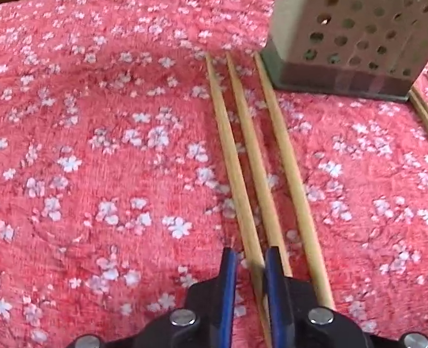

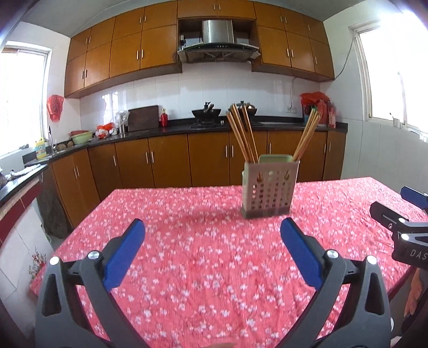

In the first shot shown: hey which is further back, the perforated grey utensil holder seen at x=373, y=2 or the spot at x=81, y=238 perforated grey utensil holder seen at x=373, y=2
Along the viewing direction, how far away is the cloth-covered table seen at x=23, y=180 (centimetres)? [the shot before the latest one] 15.1
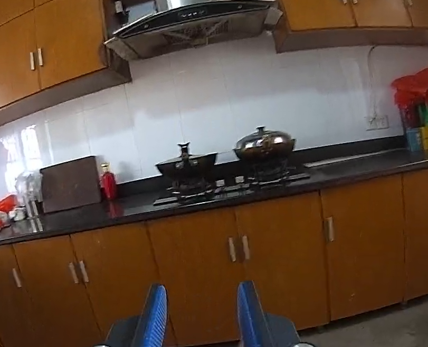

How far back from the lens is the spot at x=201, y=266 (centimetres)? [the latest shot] 143.1
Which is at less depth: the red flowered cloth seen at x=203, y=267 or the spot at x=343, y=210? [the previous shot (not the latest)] red flowered cloth seen at x=203, y=267
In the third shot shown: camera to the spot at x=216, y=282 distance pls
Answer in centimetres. 143.6
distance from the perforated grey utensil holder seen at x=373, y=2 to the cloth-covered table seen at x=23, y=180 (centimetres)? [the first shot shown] 23.7
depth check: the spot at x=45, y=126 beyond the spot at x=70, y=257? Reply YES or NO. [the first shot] YES.
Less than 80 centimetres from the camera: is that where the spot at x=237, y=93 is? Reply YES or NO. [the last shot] NO.
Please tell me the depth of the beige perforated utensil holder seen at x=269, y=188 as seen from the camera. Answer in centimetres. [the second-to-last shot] 37.6
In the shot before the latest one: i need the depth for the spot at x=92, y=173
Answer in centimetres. 155.0
